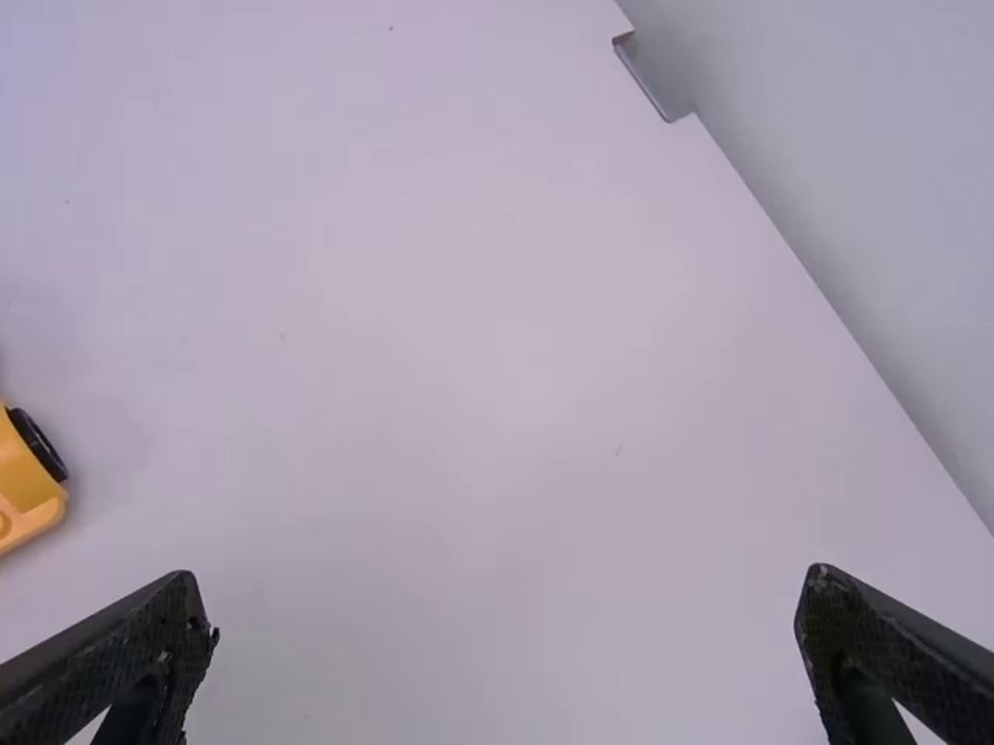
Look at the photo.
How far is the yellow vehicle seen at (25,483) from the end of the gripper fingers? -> 15.8 centimeters
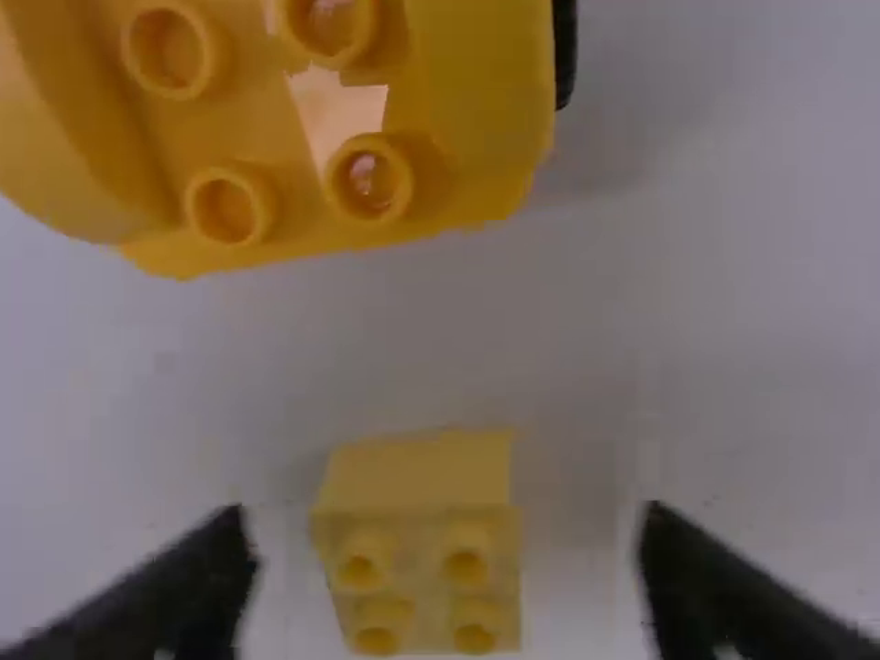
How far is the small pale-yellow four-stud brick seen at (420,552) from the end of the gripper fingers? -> 1.4 centimeters
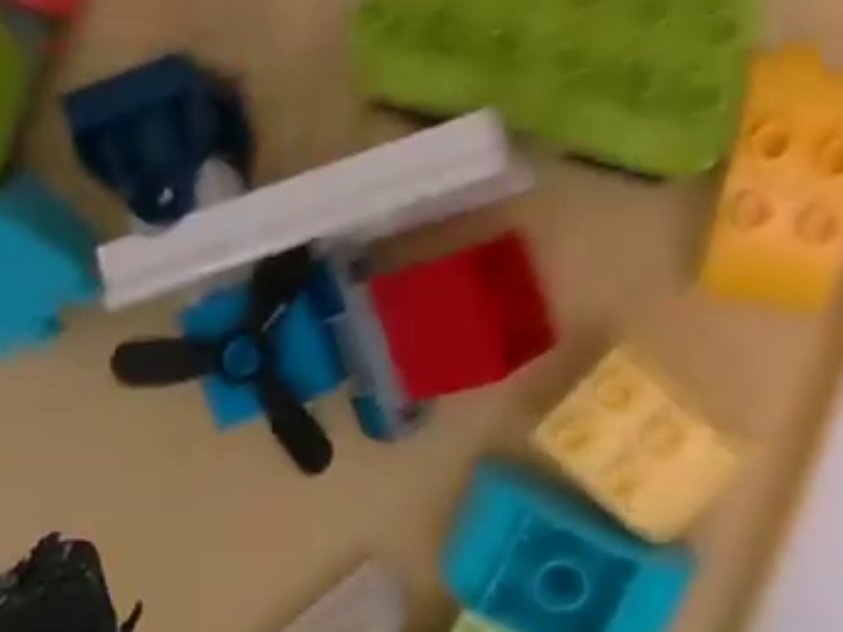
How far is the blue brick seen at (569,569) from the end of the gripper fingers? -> 15.5 centimeters
